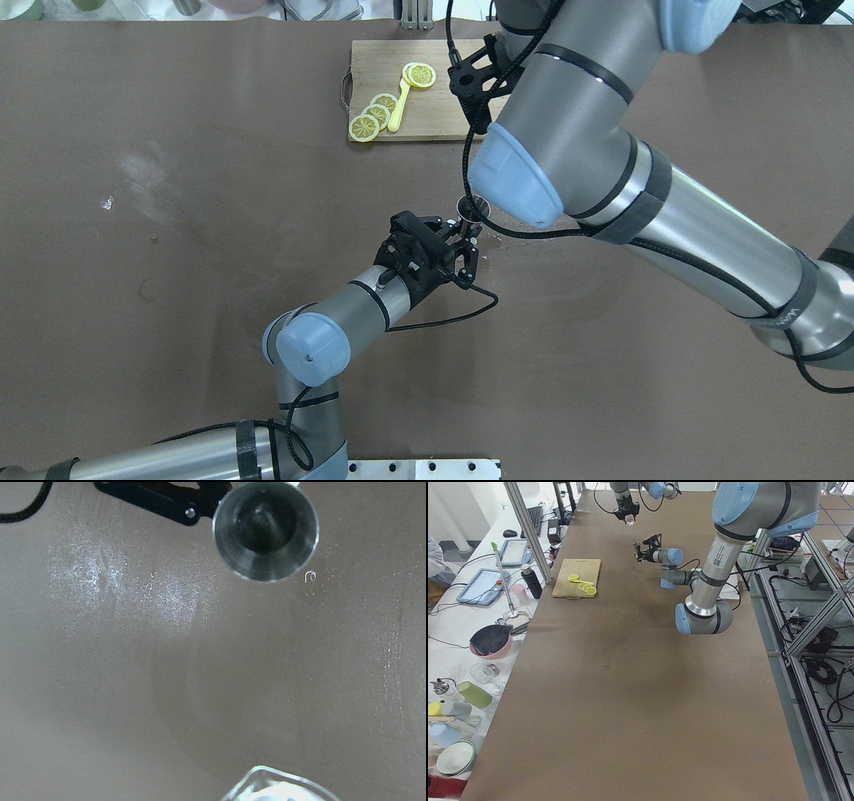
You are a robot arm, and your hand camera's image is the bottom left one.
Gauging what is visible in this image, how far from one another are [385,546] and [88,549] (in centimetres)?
30.1

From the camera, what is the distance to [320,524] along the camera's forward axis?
362mm

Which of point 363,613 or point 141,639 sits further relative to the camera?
point 141,639

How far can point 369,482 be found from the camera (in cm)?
34.1

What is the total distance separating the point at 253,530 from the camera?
195 millimetres

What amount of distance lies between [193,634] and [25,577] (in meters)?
0.206

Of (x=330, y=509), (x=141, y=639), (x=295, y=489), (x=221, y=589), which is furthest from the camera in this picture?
(x=141, y=639)

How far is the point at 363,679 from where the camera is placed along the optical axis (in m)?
0.395

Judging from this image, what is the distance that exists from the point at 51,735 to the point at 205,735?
0.687 feet

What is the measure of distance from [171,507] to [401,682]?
291mm

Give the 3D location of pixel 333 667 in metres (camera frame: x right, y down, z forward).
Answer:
(0.122, 0.026, 0.400)

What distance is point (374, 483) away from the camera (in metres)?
0.340

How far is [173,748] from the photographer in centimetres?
48.3

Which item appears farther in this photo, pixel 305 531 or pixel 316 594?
pixel 316 594

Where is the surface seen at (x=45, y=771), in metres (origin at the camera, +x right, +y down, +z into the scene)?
(-0.223, 0.174, 0.550)

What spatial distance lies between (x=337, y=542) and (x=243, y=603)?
0.352 feet

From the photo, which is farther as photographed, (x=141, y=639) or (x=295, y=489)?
(x=141, y=639)

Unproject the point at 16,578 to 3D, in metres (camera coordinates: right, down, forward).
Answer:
(-0.224, -0.072, 0.471)

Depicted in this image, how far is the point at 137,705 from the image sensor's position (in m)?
0.478

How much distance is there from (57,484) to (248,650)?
263 millimetres

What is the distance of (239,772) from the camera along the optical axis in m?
0.468

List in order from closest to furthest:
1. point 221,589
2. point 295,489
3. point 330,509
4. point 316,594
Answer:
point 295,489 → point 330,509 → point 316,594 → point 221,589

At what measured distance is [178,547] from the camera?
40.7 cm
